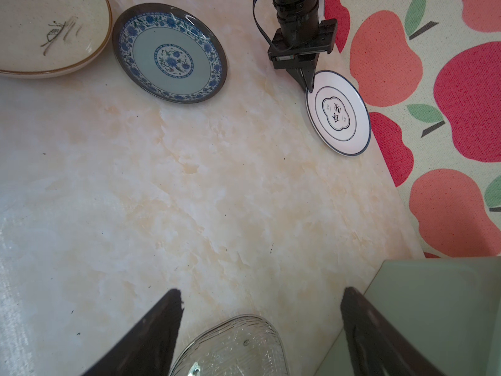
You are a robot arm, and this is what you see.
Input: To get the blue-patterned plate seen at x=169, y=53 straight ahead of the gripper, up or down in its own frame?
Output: Up.
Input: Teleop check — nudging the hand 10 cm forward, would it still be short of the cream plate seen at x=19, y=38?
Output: Yes.
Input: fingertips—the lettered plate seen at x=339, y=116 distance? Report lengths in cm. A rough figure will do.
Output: ~43 cm.
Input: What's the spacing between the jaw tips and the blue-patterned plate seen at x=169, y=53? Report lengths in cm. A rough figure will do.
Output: ~34 cm.
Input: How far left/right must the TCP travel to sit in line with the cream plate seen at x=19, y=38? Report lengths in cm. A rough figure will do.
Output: Left 26 cm.
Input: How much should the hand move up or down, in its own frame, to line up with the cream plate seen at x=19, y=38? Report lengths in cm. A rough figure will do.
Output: Up 11 cm.
